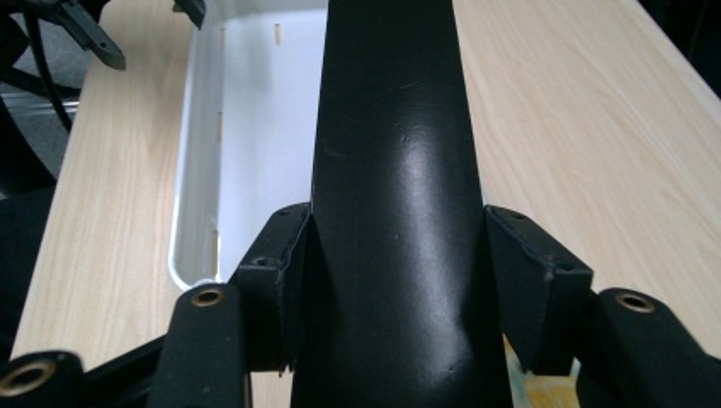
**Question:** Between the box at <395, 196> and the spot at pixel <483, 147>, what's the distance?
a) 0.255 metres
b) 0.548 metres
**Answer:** a

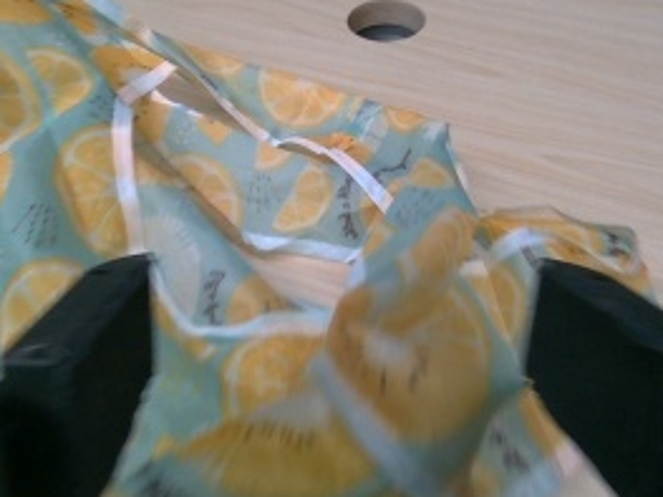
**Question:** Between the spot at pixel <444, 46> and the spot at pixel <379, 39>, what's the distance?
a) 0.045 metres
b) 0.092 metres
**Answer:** a

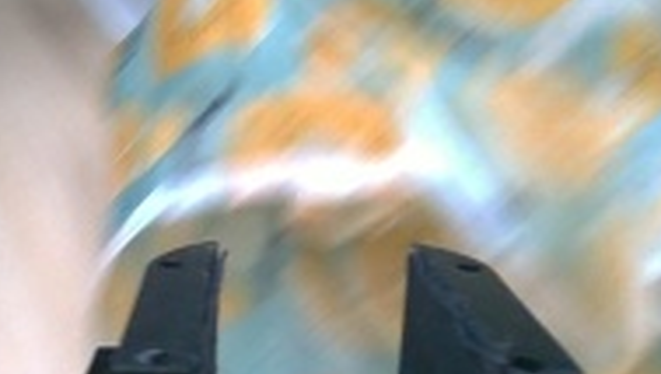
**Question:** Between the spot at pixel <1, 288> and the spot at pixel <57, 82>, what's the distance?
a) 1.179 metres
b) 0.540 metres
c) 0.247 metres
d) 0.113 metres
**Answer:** d

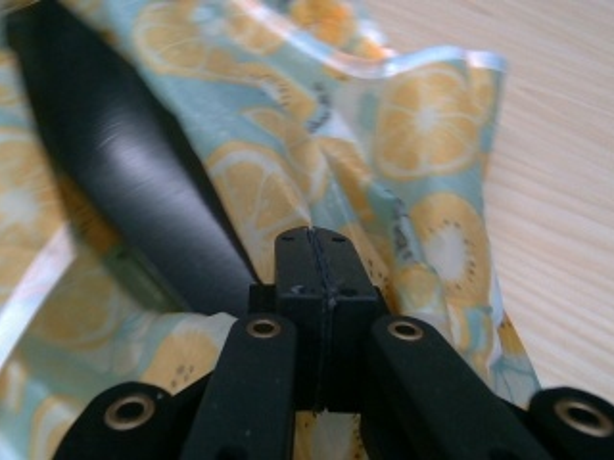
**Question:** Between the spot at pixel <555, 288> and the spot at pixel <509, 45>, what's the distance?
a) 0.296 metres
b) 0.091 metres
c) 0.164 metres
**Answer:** c

